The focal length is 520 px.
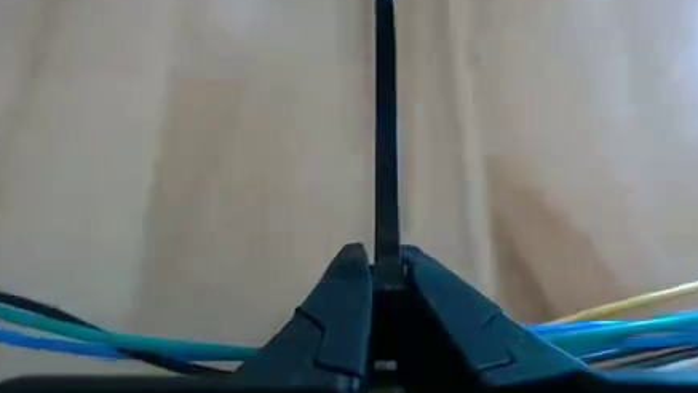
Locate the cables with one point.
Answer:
[666,318]

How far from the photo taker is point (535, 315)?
131mm

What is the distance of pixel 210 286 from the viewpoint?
0.408ft

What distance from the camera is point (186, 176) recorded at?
0.439ft

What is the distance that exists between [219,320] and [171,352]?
1.3cm

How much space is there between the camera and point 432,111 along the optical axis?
15.3 cm

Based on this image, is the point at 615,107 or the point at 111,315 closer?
the point at 111,315

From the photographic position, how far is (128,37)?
0.149 m

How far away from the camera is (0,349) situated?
11.7 centimetres

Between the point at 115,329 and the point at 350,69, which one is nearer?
the point at 115,329

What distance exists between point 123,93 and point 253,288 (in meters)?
0.065

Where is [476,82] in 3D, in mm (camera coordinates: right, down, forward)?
(39, -35, 160)

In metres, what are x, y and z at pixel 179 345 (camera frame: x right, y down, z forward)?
(-0.039, 0.034, 0.120)

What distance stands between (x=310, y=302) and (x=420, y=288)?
1.8 cm

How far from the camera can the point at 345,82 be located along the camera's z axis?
5.98 inches

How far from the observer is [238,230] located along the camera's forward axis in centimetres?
13.0

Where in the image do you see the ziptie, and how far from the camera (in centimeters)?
(384, 90), 15.3 centimeters
